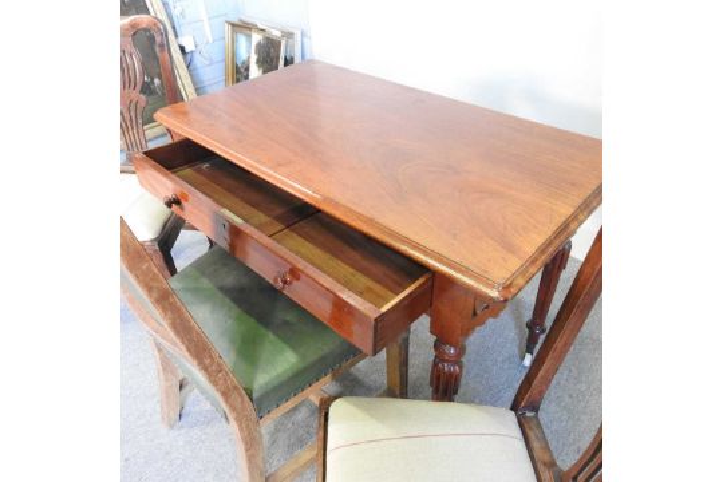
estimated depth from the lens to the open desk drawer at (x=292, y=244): 134.5 cm
